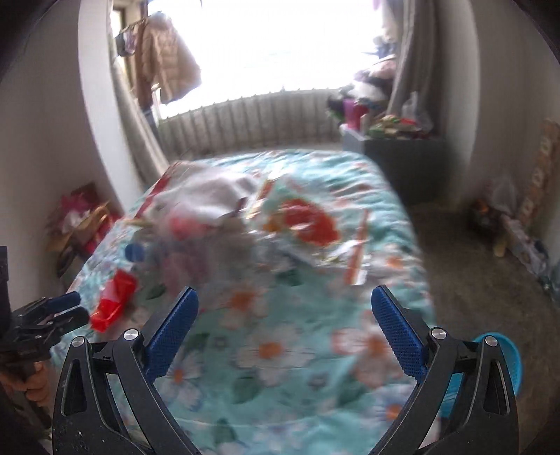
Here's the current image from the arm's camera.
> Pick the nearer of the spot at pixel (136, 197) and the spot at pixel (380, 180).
The spot at pixel (380, 180) is closer to the camera.
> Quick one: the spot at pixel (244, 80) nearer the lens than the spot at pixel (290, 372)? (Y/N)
N.
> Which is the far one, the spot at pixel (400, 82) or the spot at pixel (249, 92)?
Probably the spot at pixel (249, 92).
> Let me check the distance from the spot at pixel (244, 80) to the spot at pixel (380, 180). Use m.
It's about 2.093 m.
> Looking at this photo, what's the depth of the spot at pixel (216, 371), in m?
Close to 0.163 m.
